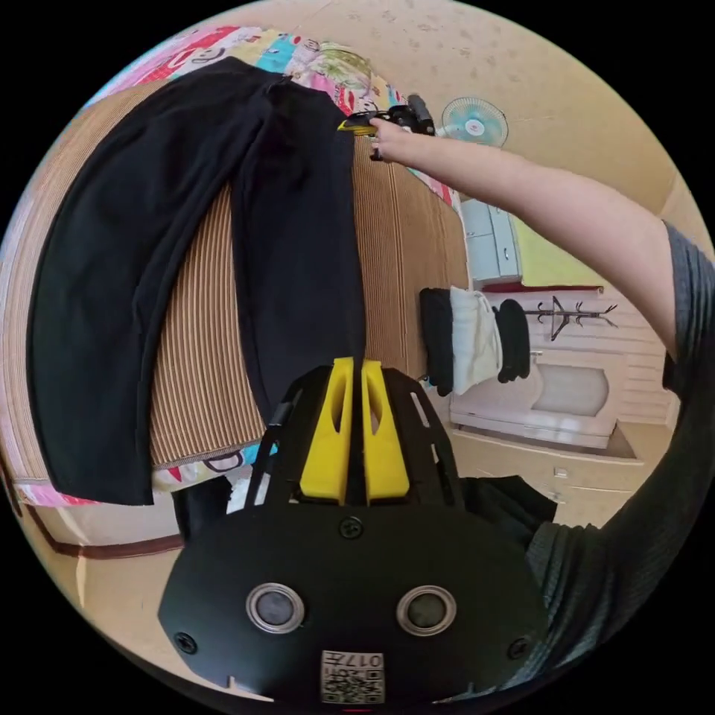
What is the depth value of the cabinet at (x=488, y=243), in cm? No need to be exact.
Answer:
approx. 137 cm
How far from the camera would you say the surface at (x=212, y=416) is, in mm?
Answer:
approx. 240 mm
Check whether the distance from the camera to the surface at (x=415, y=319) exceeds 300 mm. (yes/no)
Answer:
yes
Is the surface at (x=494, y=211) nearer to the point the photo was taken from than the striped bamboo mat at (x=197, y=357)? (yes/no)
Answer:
no
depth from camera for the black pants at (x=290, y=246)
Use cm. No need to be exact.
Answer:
approx. 27 cm
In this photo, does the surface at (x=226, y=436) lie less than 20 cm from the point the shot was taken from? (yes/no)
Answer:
no
